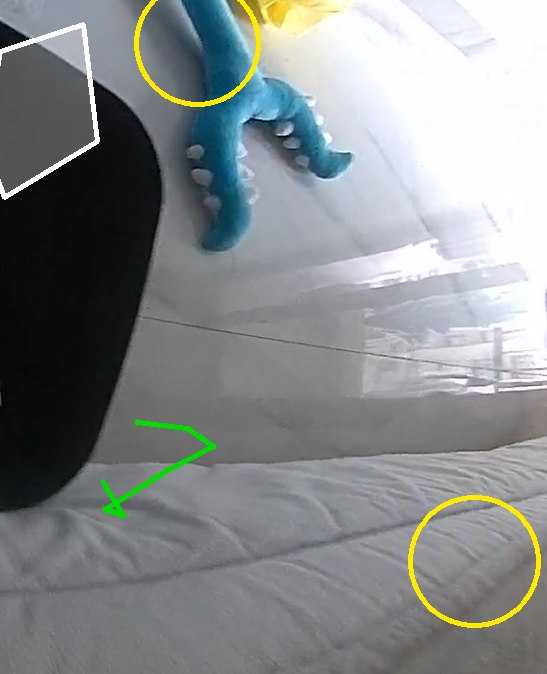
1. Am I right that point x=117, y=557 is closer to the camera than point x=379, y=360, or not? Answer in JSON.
{"value": true}
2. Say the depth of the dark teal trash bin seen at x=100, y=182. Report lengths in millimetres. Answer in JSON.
{"value_mm": 313}
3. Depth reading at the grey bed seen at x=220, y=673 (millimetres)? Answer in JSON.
{"value_mm": 157}
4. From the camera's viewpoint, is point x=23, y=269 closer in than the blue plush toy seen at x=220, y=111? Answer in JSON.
{"value": true}
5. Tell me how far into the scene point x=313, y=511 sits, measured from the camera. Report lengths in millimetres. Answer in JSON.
{"value_mm": 294}
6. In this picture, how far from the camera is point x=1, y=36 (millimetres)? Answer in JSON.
{"value_mm": 246}
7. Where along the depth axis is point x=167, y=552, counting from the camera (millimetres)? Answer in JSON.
{"value_mm": 215}
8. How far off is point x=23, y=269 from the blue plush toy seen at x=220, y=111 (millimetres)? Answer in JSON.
{"value_mm": 372}
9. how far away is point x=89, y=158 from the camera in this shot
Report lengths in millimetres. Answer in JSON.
{"value_mm": 311}
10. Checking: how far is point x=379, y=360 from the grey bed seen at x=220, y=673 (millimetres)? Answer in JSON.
{"value_mm": 781}
